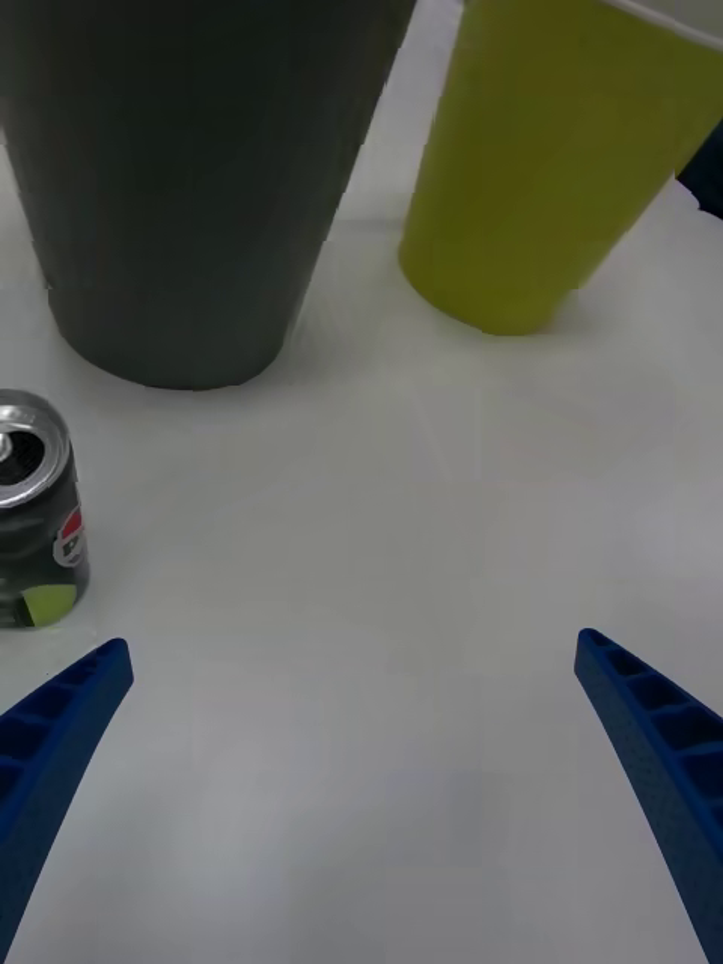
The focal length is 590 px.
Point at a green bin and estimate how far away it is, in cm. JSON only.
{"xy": [556, 166], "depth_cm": 37.4}
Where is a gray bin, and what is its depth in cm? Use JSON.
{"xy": [181, 196], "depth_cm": 25.4}
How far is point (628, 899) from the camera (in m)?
0.270
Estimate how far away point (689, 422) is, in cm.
50.3
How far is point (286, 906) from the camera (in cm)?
23.3
